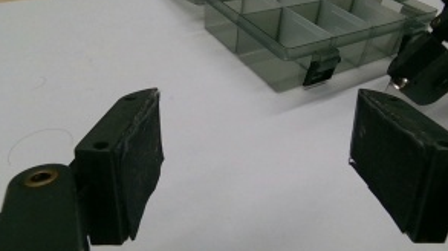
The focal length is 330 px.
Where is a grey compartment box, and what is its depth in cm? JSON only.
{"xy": [309, 23], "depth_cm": 28.3}
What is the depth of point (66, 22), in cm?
33.1
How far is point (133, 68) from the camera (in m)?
0.281
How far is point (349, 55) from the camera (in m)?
0.294
